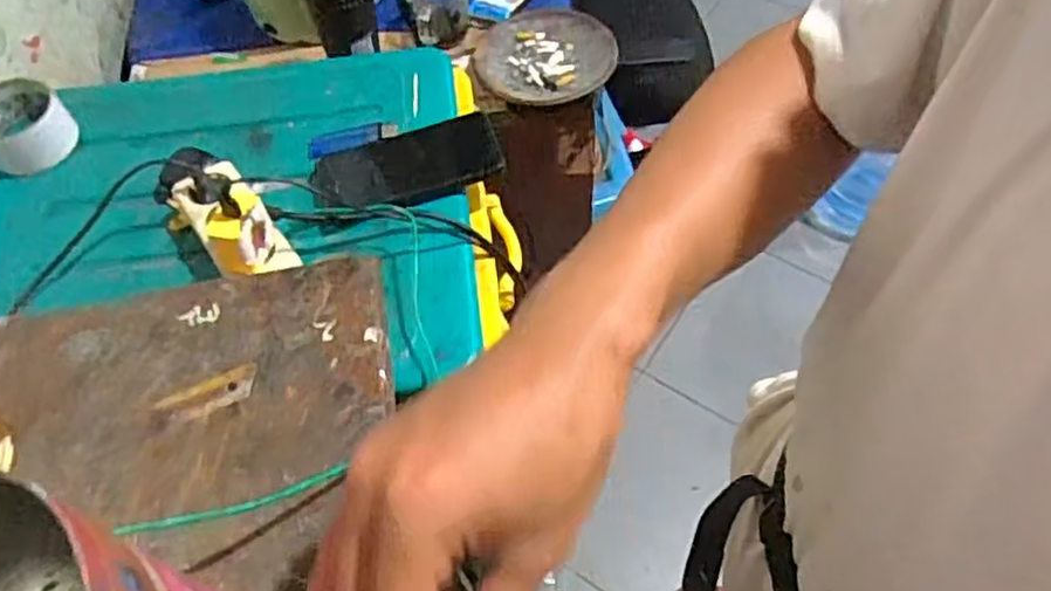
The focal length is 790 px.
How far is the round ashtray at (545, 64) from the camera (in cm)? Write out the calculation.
Endpoints: (472, 58), (619, 58)
Physical span ≈ 18.2 cm
Span in pixels = 619 − 472 = 147 px
Depth = focal length × physical span / span in pixels = 790 × 18.2 / 147 = 97.8 cm
